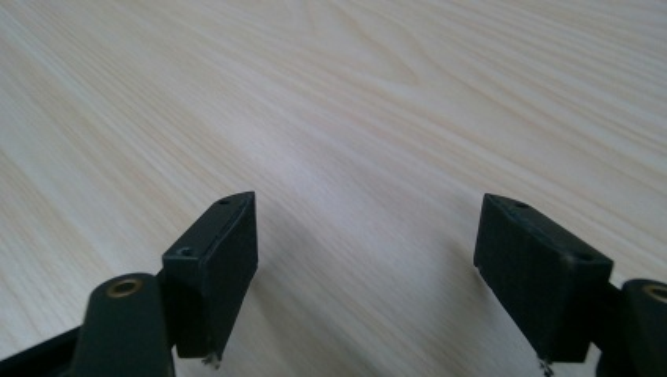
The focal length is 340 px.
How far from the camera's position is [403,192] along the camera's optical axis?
0.123 meters

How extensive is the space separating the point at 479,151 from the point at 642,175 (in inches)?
2.39

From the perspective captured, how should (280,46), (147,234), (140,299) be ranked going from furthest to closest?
(280,46) → (147,234) → (140,299)

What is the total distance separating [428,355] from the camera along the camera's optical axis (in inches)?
3.83

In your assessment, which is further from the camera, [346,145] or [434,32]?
[434,32]

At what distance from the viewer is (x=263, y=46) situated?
161 mm

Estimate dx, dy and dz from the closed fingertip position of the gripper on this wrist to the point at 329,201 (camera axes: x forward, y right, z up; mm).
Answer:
(8, -10, 2)

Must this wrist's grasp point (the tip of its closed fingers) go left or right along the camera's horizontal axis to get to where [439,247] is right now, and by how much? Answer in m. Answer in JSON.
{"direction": "right", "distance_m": 0.026}

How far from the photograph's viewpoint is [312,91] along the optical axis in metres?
0.146

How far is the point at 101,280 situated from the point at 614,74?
220 mm

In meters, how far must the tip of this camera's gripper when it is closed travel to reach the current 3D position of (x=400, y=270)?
0.024

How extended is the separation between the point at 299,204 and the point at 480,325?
0.068m

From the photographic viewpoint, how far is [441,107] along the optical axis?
0.468 feet

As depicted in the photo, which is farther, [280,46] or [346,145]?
[280,46]

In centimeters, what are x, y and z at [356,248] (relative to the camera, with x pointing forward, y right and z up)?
(11.3, 0.8, -2.0)

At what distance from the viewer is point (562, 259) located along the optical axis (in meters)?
0.063

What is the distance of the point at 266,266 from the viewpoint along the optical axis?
0.109m

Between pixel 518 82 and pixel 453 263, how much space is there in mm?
92

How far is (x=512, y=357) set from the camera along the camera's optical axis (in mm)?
97

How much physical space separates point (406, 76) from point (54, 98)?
0.151m

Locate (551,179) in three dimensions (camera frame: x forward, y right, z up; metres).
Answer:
(0.126, 0.081, 0.003)

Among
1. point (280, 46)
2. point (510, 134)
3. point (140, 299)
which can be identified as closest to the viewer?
point (140, 299)

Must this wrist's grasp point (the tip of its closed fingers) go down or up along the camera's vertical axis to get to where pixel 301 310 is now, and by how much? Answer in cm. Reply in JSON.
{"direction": "down", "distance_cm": 3.0}

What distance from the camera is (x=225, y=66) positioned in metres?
0.153

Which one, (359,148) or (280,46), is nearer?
(359,148)

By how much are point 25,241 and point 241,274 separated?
0.285ft

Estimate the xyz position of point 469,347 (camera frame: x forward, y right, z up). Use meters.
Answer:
(0.098, 0.040, -0.046)
